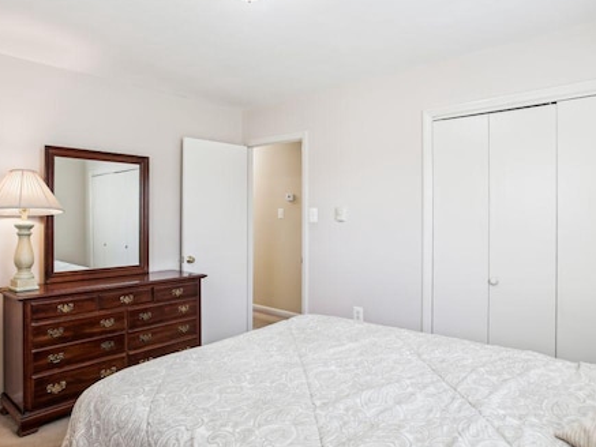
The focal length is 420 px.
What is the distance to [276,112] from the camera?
13.1ft

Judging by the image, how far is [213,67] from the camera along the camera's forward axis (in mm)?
3070

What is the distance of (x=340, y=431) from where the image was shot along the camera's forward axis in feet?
3.54

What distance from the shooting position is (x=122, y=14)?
2.27m

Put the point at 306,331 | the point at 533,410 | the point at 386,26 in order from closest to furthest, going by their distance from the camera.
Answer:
1. the point at 533,410
2. the point at 306,331
3. the point at 386,26

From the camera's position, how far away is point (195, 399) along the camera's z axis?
48.6 inches

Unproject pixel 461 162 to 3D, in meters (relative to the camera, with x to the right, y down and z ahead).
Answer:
(1.11, -0.41, 2.96)

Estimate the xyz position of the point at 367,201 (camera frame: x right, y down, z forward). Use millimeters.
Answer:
(541, -170, 3367)

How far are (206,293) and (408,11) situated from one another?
2.69 metres

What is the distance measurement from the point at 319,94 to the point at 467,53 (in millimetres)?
1186

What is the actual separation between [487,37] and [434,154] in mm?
768

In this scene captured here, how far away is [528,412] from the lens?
121cm

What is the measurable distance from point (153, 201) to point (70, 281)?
96 centimetres

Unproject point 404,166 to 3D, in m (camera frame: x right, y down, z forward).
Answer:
(0.78, -0.41, 3.19)

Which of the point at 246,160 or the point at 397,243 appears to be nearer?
the point at 397,243

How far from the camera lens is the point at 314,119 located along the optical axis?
3696 mm

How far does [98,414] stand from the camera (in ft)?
4.14

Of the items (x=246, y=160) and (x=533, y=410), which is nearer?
(x=533, y=410)

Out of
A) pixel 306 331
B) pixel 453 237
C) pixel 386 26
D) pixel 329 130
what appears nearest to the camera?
pixel 306 331

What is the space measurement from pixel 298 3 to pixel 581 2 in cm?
145

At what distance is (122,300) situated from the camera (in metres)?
2.78

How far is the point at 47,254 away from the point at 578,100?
3475mm

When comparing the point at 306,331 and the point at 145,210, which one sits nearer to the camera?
the point at 306,331
